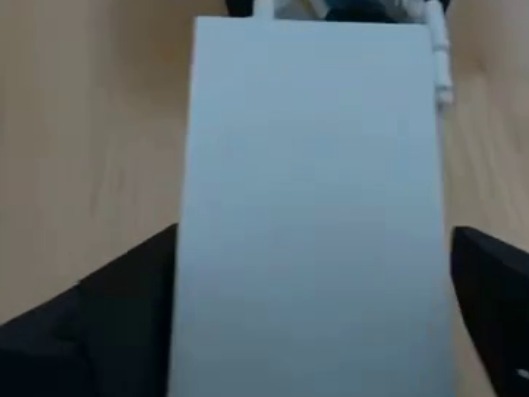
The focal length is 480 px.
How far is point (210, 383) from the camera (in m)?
0.07
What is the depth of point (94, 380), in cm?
6.3
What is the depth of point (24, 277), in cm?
13.4
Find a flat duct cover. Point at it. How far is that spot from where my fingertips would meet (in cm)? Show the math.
Where the fingertips would meet: at (319, 247), depth ≈ 10.9 cm
Flat duct cover: at (311, 207), depth ≈ 8.2 cm
Forward = object depth − fingertip depth = 8.2 − 10.9 = -2.7 cm
Right of the fingertips ≈ -0.4 cm
Down from the fingertips ≈ -1.1 cm
Distance = √(forward² + right² + down²) = √((-2.7)² + (-0.4)² + (-1.1)²) = 2.9 cm
